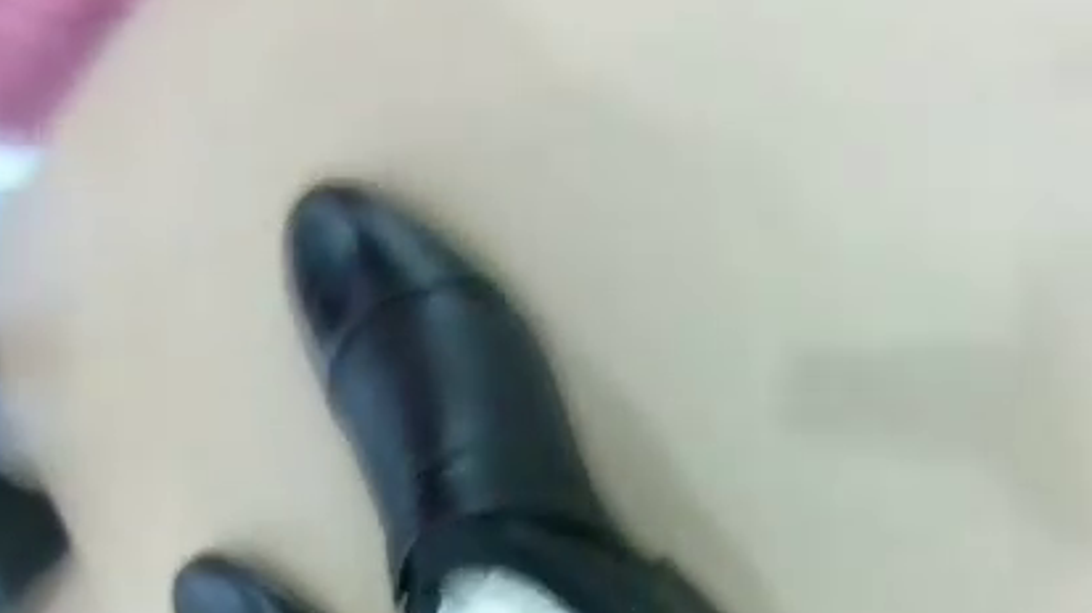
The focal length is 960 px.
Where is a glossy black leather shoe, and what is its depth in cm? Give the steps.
Pixel: (437, 373)
Edges: (395, 582), (579, 455)
Span in pixels = √((579 − 395)² + (582 − 455)²) = 224 px
Actual span ≈ 7.5 cm
Depth = focal length × actual span ÷ span in pixels = 960 × 7.5 ÷ 224 = 32.1 cm
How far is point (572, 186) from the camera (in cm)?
35.1
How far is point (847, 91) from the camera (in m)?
0.315
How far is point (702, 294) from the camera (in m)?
0.343
